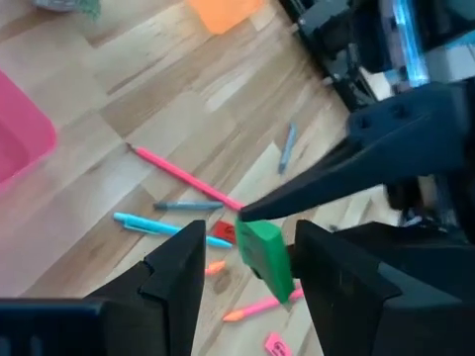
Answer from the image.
* **L/R of the grey-blue crayon at [289, 144] w.r.t. gripper:** Right.
* **lateral gap from the jaws to the red eraser at [223, 232]:** Left: 16 millimetres.
* **fingertips → the pink pencil at [146, 154]:** 264 millimetres.
* **distance from camera to the red eraser at [223, 232]:** 390 millimetres.
* **the green eraser at [258, 233] offset left or right of the fingertips:** Right: 1 millimetre.
* **remaining gripper advance to the grey-blue crayon at [289, 144]:** 378 millimetres.
* **range to the green eraser at [258, 233]:** 113 millimetres.
